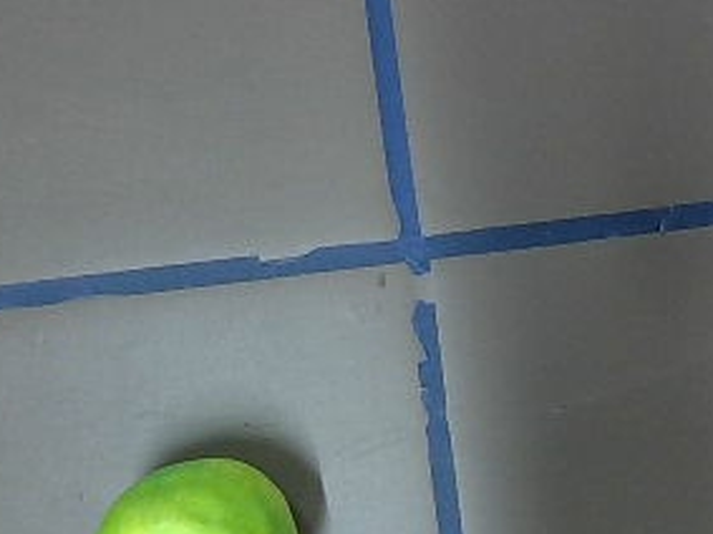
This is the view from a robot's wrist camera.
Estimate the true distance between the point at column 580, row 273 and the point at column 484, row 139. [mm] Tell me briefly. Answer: Around 66 mm, point to point.
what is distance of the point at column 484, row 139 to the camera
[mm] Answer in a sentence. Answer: I'd say 470 mm.
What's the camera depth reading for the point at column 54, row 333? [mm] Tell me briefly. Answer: Roughly 492 mm.
